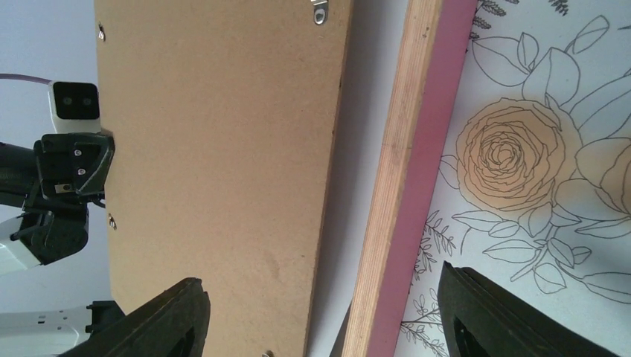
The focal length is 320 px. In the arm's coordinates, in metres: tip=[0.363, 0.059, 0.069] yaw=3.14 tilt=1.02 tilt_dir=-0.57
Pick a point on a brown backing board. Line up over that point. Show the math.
Brown backing board: at (219, 70)
Where the gripper would land: (449, 265)
Offset right in the picture ≈ -0.111 m
Offset up in the picture ≈ 0.105 m
Picture right, in the arm's axes = (cos(yaw), sin(yaw)) = (cos(3.14), sin(3.14)) = (-1.000, 0.002)
Picture up, in the arm's axes = (-sin(yaw), cos(yaw)) = (-0.002, -1.000)
Move = offset right × picture right + offset up × picture up = -0.111 × (-1.000, 0.002) + 0.105 × (-0.002, -1.000) = (0.111, -0.105) m
Goal = tip + move = (0.363, 0.059) + (0.111, -0.105) = (0.474, -0.046) m
Distance to move = √(0.111² + (-0.105)²) = 0.153 m
Lined up to begin with (within 0.02 m)? 0.153 ≥ 0.02, so no
